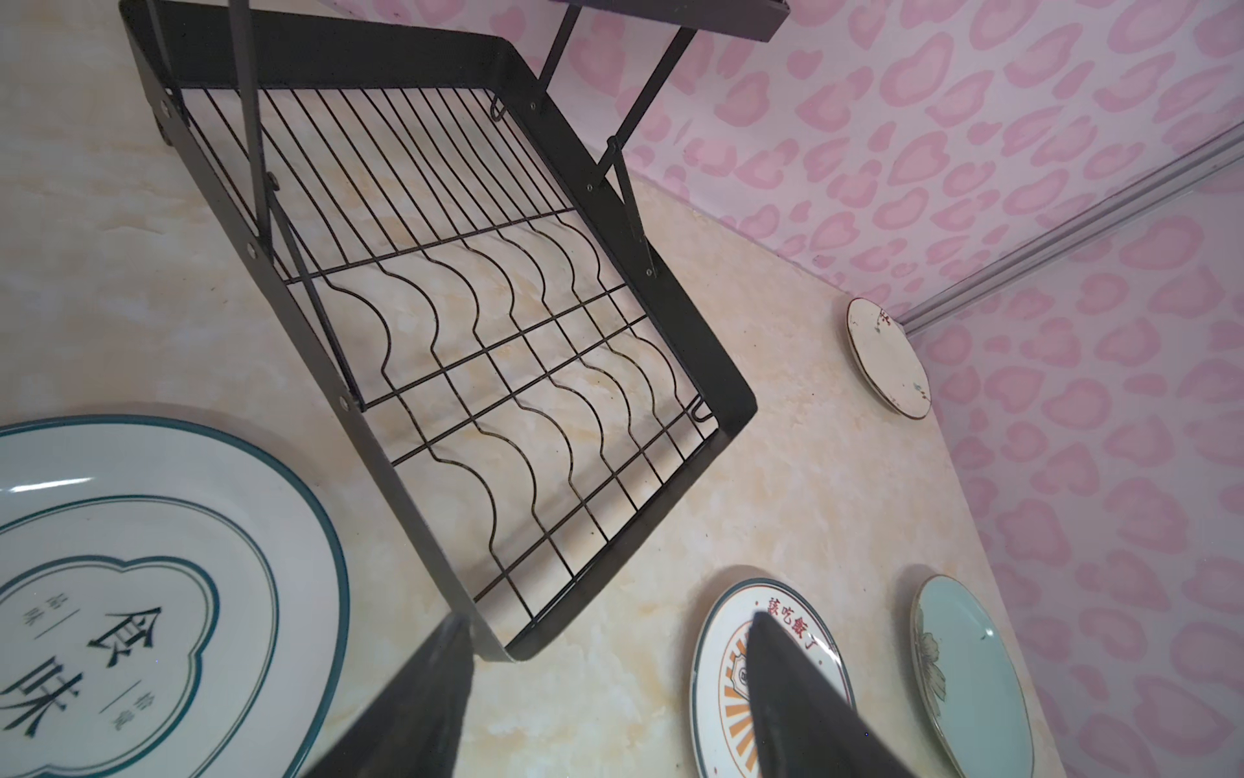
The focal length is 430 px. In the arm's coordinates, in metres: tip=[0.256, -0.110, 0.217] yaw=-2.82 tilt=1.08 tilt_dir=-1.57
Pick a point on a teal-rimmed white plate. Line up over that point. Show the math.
Teal-rimmed white plate: pixel (175, 595)
Going straight down, the gripper lands at: (417, 654)
Gap right in the picture ≈ -0.115 m
Gap up in the picture ≈ 0.024 m
Picture right, in the arm's axes = (cos(yaw), sin(yaw)) = (cos(-2.82), sin(-2.82)) = (-0.949, -0.316)
Picture up, in the arm's axes = (-sin(yaw), cos(yaw)) = (0.316, -0.949)
Move = gap right · picture right + gap up · picture up = -0.115 · (-0.949, -0.316) + 0.024 · (0.316, -0.949) = (0.117, 0.014) m
New position = tip + move = (0.256, -0.110) + (0.117, 0.014) = (0.373, -0.096) m
Length of the move = √(0.117² + 0.014²) = 0.118 m
Lined up to begin with (within 0.02 m)? 0.118 ≥ 0.02, so no
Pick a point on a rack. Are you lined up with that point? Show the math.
Rack: pixel (538, 393)
Going straight down, the gripper lands at: (417, 654)
Gap right in the picture ≈ 0.050 m
Gap up in the picture ≈ 0.159 m
Picture right, in the arm's axes = (cos(yaw), sin(yaw)) = (cos(-2.82), sin(-2.82)) = (-0.949, -0.316)
Picture up, in the arm's axes = (-sin(yaw), cos(yaw)) = (0.316, -0.949)
Move = gap right · picture right + gap up · picture up = 0.050 · (-0.949, -0.316) + 0.159 · (0.316, -0.949) = (0.003, -0.167) m
New position = tip + move = (0.256, -0.110) + (0.003, -0.167) = (0.259, -0.277) m
Length of the move = √(0.003² + (-0.167)²) = 0.167 m
Lined up (within 0.02 m)? 0.167 ≥ 0.02, so no
